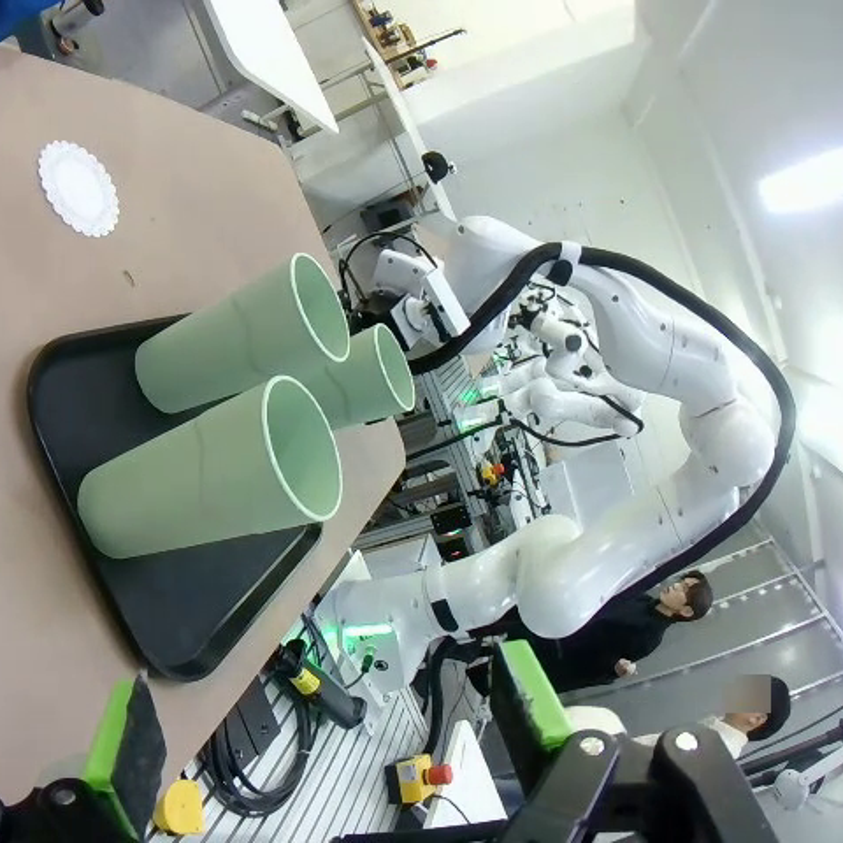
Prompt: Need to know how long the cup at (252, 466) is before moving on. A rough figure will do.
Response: That's around 17 centimetres.

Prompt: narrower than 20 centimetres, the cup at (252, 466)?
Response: Yep

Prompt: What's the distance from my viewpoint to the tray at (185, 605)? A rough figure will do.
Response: The camera is 44 centimetres from the tray at (185, 605).

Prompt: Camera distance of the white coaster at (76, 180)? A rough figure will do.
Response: It's roughly 45 centimetres from the lens.

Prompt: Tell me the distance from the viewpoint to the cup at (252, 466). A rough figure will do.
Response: 32 centimetres.

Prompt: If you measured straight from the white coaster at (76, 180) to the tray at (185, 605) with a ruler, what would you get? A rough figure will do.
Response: They're about 34 centimetres apart.

